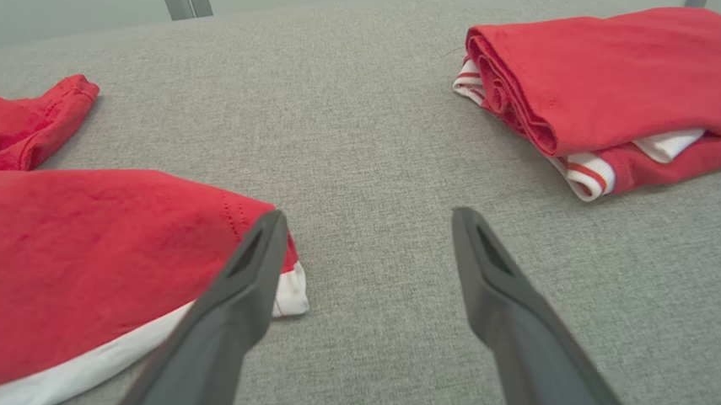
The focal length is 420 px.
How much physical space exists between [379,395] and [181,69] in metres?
0.279

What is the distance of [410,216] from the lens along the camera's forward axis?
20.7cm

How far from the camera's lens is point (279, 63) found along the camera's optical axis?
31.5cm

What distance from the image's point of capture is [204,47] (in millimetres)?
350

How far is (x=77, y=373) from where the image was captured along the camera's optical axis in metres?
0.160

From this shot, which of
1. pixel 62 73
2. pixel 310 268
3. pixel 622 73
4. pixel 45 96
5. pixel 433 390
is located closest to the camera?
pixel 433 390

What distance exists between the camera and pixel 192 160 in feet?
0.782

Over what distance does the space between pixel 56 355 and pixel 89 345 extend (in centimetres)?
1.3

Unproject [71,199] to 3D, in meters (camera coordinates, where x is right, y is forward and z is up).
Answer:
(-0.119, 0.168, 0.001)

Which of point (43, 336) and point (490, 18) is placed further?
point (490, 18)

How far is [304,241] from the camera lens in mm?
200

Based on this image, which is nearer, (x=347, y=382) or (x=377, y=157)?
(x=347, y=382)

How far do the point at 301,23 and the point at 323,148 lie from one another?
0.643ft

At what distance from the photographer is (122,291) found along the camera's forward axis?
6.57 inches

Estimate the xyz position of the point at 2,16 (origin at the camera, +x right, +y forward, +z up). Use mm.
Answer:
(-622, 678, 324)

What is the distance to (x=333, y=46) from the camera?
33.5 cm

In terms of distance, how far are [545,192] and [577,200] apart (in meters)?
0.016
